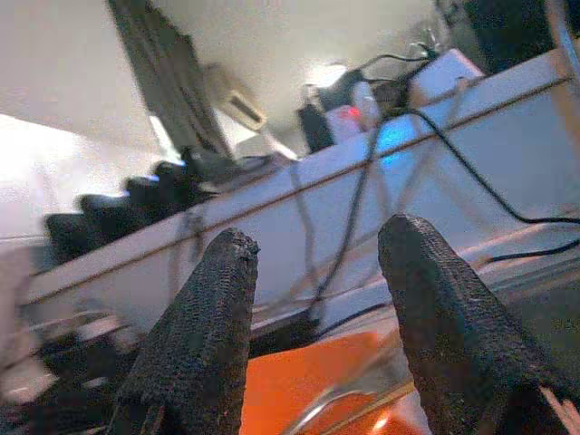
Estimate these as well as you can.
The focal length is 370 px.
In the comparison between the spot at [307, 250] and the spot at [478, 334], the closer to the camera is the spot at [478, 334].
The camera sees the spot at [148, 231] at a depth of 569 mm.
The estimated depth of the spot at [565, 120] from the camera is 447 mm.
